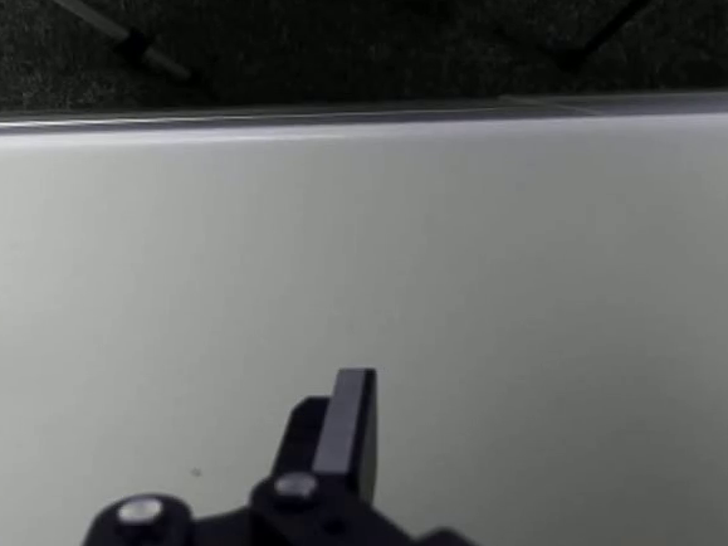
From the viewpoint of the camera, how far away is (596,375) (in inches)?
10.61

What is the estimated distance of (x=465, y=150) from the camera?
0.260 m

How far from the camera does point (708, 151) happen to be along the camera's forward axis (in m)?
0.254

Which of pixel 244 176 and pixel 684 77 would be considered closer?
pixel 244 176

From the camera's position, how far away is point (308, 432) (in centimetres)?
14.2

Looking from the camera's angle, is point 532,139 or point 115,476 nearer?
point 532,139

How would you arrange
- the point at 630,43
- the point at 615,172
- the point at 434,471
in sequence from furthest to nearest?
the point at 630,43
the point at 434,471
the point at 615,172

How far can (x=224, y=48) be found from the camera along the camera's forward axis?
113.0 centimetres

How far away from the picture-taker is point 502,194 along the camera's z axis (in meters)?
0.262

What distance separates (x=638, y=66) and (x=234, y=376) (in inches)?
36.31

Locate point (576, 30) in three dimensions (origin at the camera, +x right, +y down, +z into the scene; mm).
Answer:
(269, -304, 1090)

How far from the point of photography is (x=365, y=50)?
1.116 metres

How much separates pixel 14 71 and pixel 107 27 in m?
0.219

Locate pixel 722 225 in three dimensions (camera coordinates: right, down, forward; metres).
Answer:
(0.109, -0.014, 0.258)

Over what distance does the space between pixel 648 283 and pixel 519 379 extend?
0.050 metres

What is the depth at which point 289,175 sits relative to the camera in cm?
26.6

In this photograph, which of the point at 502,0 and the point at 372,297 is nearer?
the point at 372,297

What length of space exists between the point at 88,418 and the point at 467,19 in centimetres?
91.8

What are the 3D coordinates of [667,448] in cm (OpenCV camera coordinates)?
(9.9, 5.7, 27.2)

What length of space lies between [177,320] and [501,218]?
0.351 ft

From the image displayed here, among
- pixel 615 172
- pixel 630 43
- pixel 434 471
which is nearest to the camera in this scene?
pixel 615 172

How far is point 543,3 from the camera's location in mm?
1088

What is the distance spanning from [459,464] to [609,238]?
8.8 cm
